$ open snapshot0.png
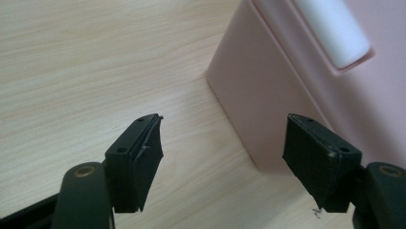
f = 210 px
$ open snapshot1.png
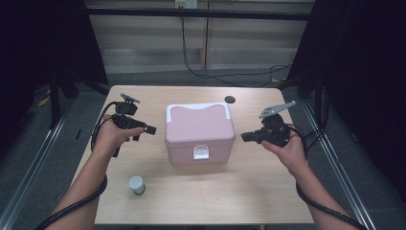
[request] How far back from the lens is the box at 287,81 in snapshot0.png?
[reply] 13.7 cm.
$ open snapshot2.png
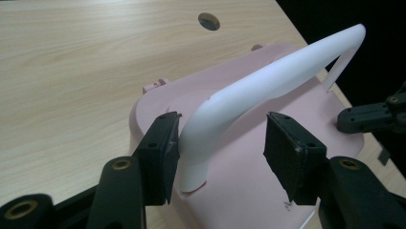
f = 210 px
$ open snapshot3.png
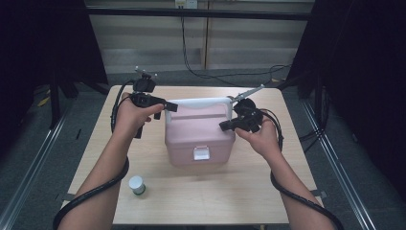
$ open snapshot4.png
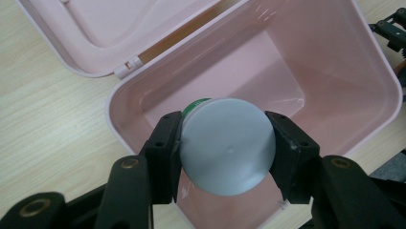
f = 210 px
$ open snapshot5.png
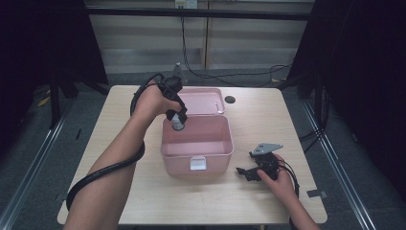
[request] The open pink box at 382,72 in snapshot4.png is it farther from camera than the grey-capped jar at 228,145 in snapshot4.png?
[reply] Yes.
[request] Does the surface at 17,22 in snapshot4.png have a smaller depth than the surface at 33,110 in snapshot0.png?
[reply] No.
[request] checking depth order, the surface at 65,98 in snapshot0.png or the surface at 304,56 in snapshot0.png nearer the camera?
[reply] The surface at 304,56 in snapshot0.png.
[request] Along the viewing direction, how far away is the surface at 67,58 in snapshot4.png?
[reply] 14.9 cm.
